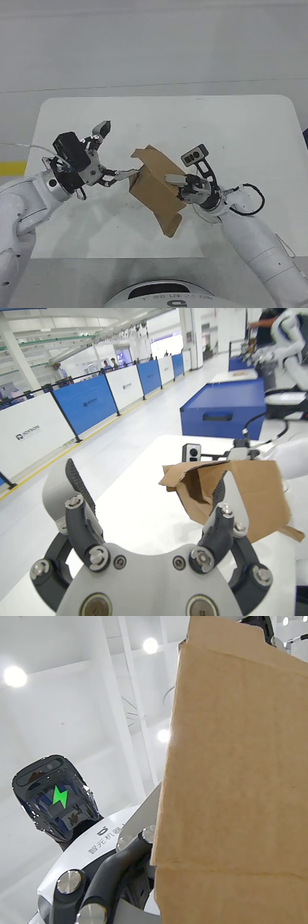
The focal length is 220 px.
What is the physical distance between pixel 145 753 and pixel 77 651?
1650 millimetres

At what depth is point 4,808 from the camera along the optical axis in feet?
9.735

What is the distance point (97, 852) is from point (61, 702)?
9.843 ft

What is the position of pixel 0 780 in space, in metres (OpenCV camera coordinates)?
(-1.860, 0.132, 2.876)

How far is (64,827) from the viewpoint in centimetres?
51.8

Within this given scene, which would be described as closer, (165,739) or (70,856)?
(70,856)

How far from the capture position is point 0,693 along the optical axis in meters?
2.638

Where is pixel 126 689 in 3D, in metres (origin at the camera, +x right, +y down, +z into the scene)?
(-0.411, -1.139, 3.193)

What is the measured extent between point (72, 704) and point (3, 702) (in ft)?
2.413

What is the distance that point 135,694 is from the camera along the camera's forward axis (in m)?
3.168

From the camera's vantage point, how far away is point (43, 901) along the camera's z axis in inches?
15.15

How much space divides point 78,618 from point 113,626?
41.5 centimetres

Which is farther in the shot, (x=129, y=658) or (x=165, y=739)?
(x=165, y=739)

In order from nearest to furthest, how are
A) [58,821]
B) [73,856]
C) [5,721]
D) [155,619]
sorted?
[73,856]
[58,821]
[5,721]
[155,619]

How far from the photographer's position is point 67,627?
2.750 m

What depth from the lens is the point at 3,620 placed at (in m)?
2.452

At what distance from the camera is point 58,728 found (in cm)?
304.2

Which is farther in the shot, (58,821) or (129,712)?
(129,712)

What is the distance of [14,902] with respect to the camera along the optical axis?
3.304m

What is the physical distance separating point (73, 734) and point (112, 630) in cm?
147.3

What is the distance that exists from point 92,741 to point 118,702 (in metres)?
0.675

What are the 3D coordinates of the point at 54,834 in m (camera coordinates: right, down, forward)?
(-0.223, 0.142, 0.516)

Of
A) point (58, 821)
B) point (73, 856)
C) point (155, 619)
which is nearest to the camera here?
point (73, 856)
